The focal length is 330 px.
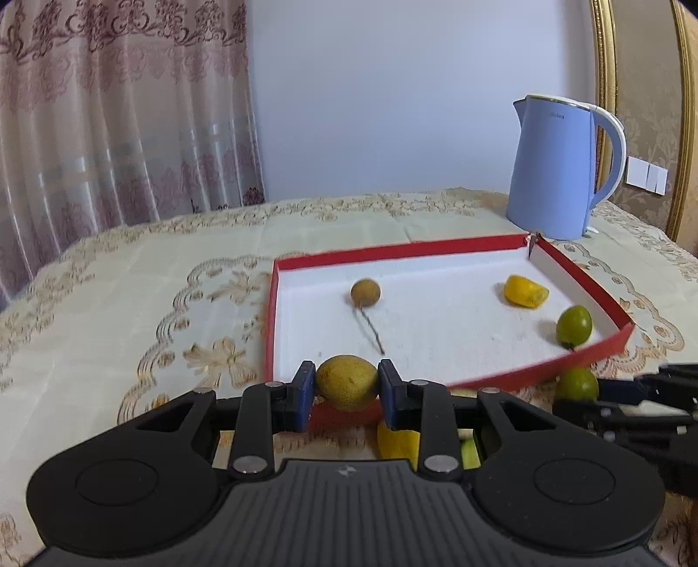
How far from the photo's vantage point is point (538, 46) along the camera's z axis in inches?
26.39

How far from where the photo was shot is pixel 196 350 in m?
0.27

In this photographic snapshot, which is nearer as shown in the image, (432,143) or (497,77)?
(497,77)

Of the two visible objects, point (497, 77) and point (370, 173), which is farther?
point (370, 173)

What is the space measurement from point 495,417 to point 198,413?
3.16 inches

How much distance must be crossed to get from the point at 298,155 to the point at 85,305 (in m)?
1.05

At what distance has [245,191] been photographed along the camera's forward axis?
1283 mm

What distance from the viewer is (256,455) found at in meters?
0.06

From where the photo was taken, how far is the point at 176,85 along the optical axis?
80.0cm

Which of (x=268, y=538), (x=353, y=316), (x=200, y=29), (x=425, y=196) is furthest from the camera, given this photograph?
(x=200, y=29)

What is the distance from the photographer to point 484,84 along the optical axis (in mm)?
859

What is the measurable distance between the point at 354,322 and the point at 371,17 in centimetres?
114.6

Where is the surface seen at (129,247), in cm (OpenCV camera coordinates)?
(-37.6, -7.4, 47.1)

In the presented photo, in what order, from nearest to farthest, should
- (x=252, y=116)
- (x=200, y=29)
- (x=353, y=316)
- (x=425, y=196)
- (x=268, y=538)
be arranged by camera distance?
1. (x=268, y=538)
2. (x=353, y=316)
3. (x=425, y=196)
4. (x=200, y=29)
5. (x=252, y=116)

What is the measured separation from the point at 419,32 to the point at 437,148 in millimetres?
440

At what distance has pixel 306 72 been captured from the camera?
1019 mm

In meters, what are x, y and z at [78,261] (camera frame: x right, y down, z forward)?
(-0.489, -0.052, 0.445)

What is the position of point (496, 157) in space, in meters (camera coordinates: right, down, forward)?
(0.535, -0.473, 1.014)

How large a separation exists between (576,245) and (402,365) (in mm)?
396

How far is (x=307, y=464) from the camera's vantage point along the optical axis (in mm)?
62

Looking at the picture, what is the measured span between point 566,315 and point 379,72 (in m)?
1.08

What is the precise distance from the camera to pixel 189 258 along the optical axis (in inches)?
16.60
